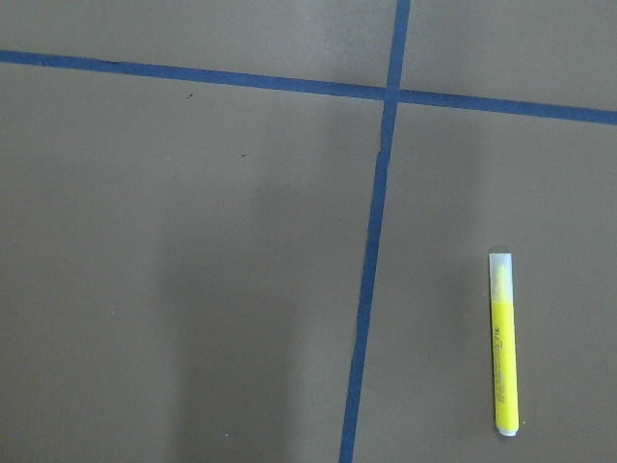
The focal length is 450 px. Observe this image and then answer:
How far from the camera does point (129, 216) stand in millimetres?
359

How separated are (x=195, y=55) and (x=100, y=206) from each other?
0.474 feet

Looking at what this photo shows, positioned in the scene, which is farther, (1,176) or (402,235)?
(1,176)

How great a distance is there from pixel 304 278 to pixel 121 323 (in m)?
0.151

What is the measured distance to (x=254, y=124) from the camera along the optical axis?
0.355 meters

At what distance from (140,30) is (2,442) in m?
0.354

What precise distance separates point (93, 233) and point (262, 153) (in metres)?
0.151

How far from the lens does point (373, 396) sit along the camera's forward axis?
1.124 ft

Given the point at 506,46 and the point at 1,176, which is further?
the point at 1,176

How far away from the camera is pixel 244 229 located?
0.353m

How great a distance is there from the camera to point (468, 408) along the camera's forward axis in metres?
0.338

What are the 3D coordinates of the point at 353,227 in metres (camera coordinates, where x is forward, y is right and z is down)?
(0.348, 0.034, -0.002)

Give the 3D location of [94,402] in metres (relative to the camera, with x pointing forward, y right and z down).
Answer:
(0.356, -0.172, 0.138)

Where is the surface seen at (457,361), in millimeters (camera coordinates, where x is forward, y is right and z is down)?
(339, 112, 100)

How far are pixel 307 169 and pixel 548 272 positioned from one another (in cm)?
20.0

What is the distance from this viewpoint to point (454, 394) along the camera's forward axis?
1.111ft

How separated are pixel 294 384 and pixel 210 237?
0.132 metres

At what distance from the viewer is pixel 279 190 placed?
0.352 m

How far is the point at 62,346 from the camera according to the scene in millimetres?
359

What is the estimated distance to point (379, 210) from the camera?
1.138 feet
